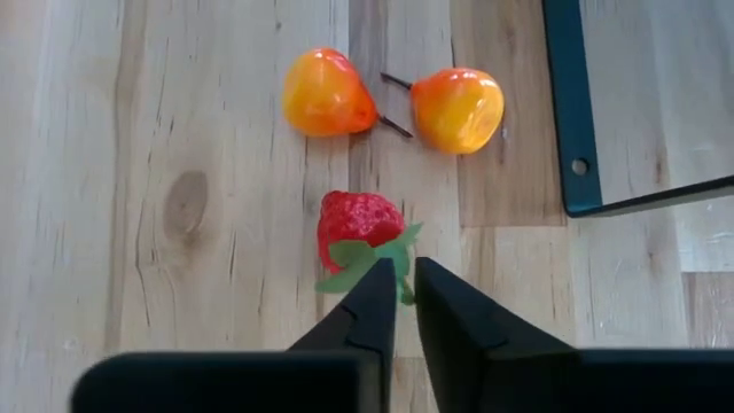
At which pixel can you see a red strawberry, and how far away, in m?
(358, 224), 0.120 m

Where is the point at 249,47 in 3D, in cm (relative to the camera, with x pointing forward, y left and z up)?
(15.9, 5.4, 6.8)

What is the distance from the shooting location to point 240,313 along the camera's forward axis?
14.3 centimetres

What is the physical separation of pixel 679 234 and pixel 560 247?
4.9cm

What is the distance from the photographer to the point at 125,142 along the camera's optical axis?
0.499 feet

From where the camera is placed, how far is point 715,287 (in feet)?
0.48

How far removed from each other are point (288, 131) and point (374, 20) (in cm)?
6.2

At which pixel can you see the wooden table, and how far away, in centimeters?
[139,172], 15.0 centimeters

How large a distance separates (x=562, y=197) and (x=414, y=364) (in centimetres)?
8.8

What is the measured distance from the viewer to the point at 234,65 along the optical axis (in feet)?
0.52

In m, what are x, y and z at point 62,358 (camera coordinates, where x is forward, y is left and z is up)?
(0.140, 0.118, -0.058)

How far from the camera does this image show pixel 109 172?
15.0cm

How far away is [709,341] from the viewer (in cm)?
14.2

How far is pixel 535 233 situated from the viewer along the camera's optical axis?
148 millimetres

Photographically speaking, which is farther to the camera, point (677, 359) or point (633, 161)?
point (633, 161)

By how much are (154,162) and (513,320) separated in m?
0.15

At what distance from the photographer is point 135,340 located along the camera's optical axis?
141mm

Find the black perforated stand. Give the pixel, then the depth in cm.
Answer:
[642,92], 15.6 cm
